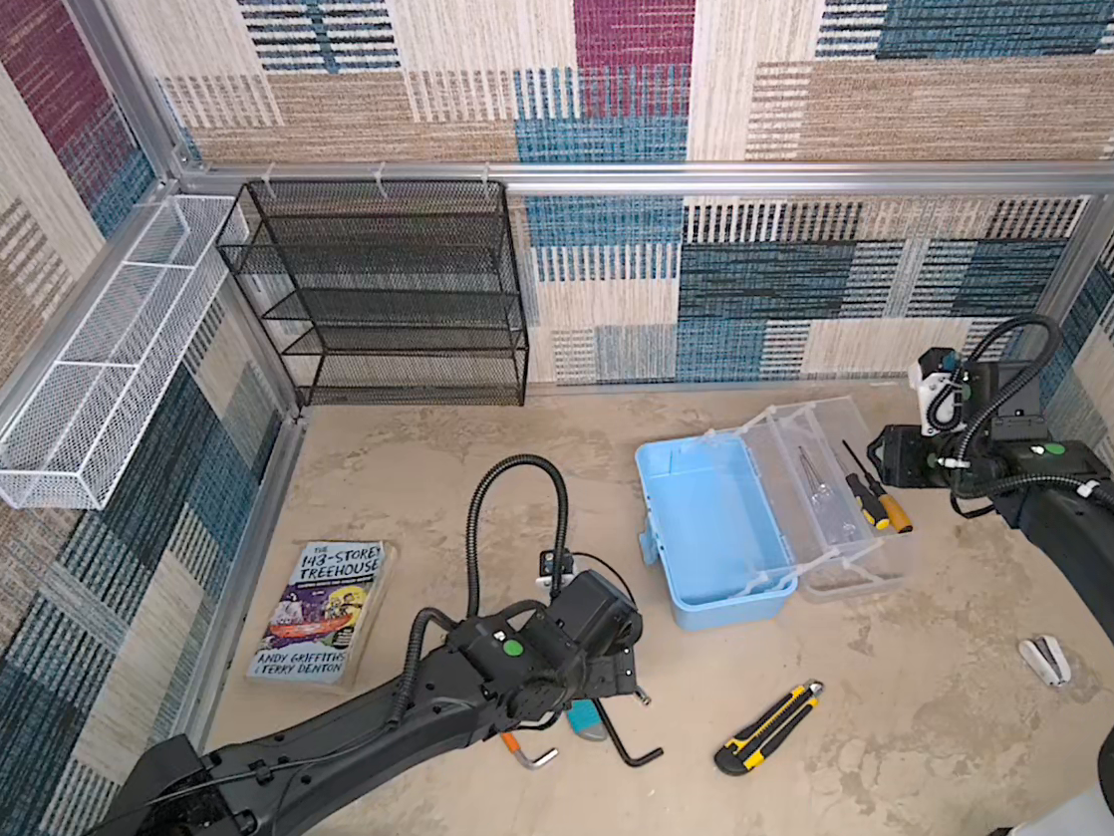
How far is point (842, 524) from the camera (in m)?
0.920
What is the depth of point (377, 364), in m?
1.206
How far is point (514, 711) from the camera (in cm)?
56.6
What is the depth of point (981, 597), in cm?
98.8
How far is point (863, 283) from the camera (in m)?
1.136
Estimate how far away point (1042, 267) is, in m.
1.111
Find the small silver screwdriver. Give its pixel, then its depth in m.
(820, 492), 0.951 m
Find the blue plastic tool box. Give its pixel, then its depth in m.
(713, 525), 1.065 m
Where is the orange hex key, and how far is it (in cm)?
(510, 740), 87.2 cm
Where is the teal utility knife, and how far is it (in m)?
(584, 718), 0.885 m
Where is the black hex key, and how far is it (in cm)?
(654, 754), 86.5 cm
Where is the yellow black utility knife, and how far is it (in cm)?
(746, 751), 85.4 cm
